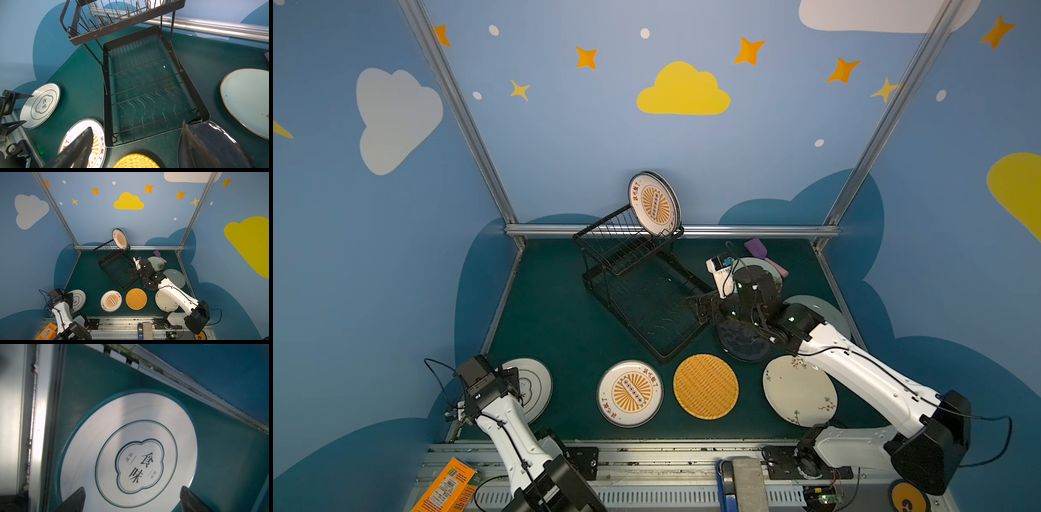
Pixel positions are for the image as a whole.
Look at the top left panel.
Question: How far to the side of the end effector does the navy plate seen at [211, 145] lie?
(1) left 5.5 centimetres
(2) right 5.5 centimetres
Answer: (2) right 5.5 centimetres

